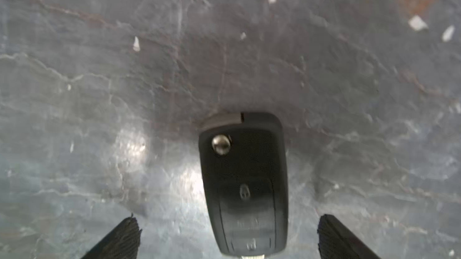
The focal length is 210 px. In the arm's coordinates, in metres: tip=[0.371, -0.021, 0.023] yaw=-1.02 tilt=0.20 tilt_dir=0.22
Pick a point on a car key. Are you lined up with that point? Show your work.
Car key: pixel (242, 186)
Going straight down, the gripper lands at: (228, 231)
Error right in the picture ≈ 0.006 m
Error up in the picture ≈ 0.028 m
Picture right, in the arm's axes = (cos(yaw), sin(yaw)) = (cos(-1.02), sin(-1.02)) = (0.523, -0.852)
Picture up, in the arm's axes = (-sin(yaw), cos(yaw)) = (0.852, 0.523)
Move = error right · picture right + error up · picture up = 0.006 · (0.523, -0.852) + 0.028 · (0.852, 0.523) = (0.027, 0.010) m
New position = tip + move = (0.371, -0.021) + (0.027, 0.010) = (0.398, -0.011) m
Distance to move = √(0.027² + 0.010²) = 0.029 m
Lined up (within 0.02 m)? 0.029 ≥ 0.02, so no
